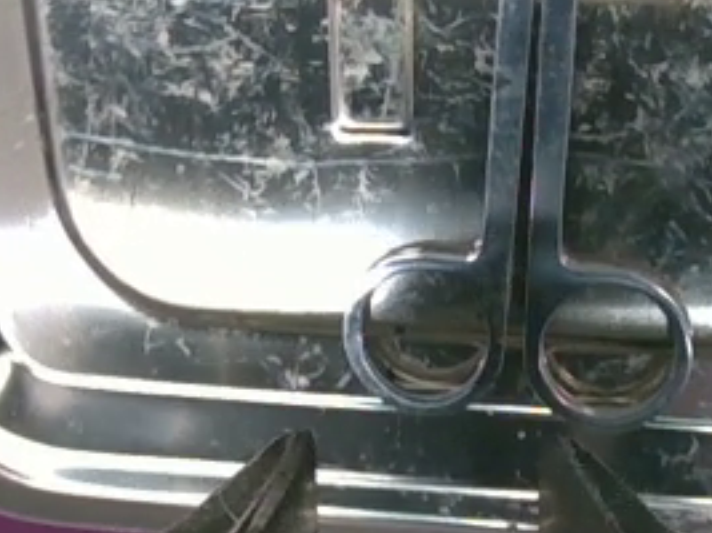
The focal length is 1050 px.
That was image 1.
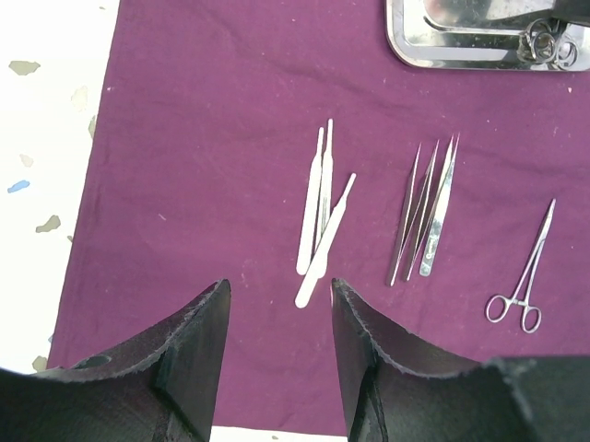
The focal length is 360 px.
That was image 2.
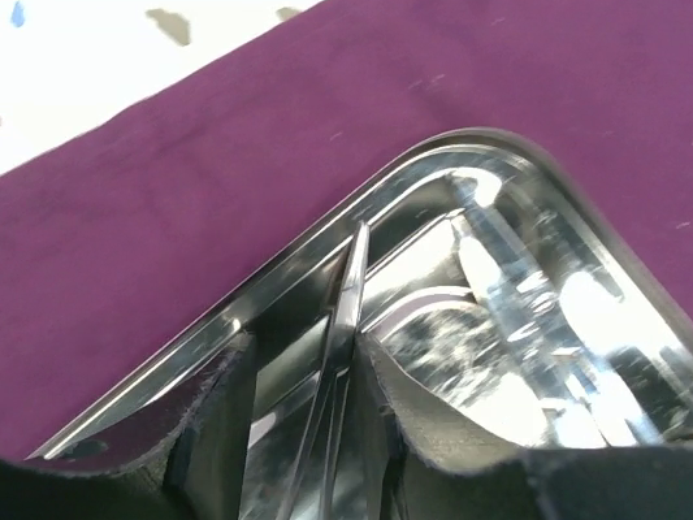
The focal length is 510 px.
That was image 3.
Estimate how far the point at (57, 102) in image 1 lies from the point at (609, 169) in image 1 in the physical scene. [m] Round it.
0.09m

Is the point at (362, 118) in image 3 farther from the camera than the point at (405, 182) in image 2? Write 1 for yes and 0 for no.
0

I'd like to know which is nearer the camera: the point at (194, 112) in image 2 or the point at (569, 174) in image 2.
the point at (194, 112) in image 2

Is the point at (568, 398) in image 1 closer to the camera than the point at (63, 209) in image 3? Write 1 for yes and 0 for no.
0

